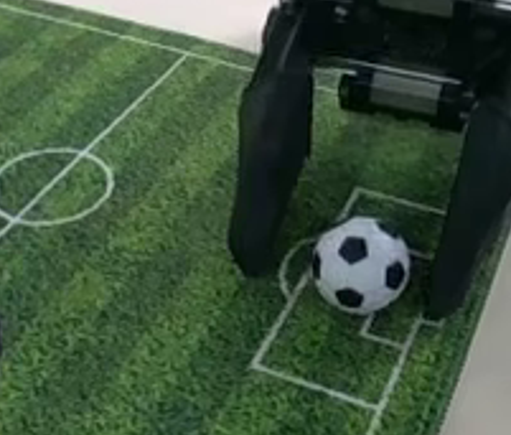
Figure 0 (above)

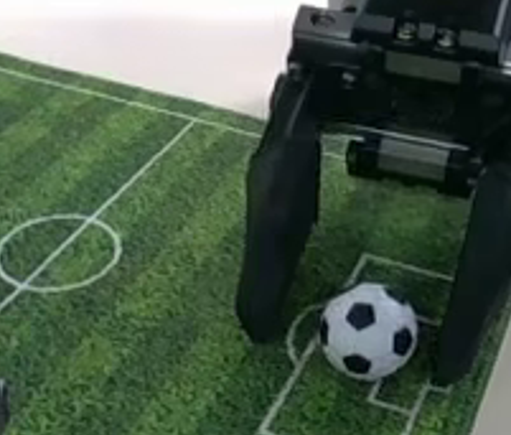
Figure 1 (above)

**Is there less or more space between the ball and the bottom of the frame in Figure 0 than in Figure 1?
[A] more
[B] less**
[A] more

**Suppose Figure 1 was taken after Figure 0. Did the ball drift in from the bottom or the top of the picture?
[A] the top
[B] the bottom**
[A] the top

